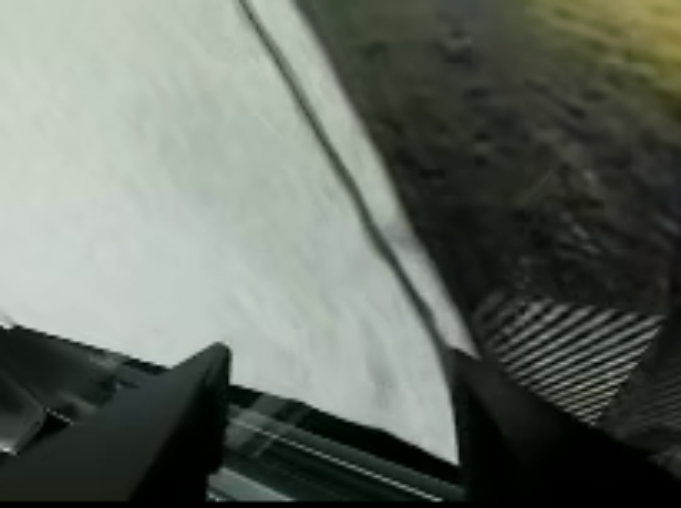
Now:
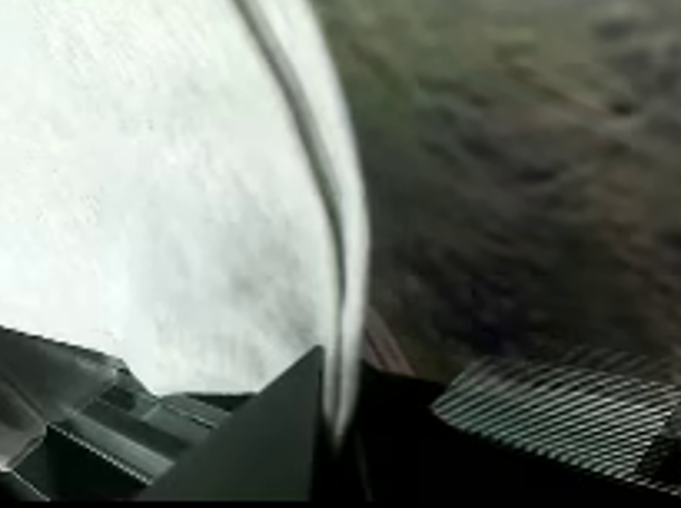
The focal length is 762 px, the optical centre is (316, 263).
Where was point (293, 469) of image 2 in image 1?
on the gripper
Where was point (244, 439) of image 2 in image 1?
on the gripper
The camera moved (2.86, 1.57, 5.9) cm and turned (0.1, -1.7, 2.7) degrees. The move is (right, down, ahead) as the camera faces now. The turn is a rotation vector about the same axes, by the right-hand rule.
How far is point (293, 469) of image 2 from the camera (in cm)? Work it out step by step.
Match in image 1: it moves with the camera, so can't triangulate
Depth by eye ≈ 11.2 cm
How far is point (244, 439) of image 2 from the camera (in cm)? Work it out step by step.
Match in image 1: it moves with the camera, so can't triangulate
Depth by eye ≈ 11.6 cm
